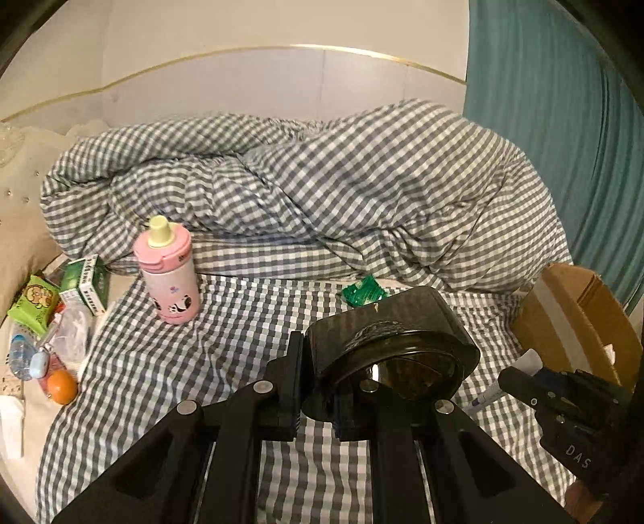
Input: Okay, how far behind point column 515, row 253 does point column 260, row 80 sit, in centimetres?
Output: 51.5
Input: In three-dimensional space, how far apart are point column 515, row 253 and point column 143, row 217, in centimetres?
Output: 70.5
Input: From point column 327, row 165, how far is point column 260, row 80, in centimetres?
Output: 97.2
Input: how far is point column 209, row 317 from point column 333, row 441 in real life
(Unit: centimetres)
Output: 25.6
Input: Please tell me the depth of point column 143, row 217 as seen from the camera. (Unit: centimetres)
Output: 37.4
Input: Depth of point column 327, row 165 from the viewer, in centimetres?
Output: 31.9
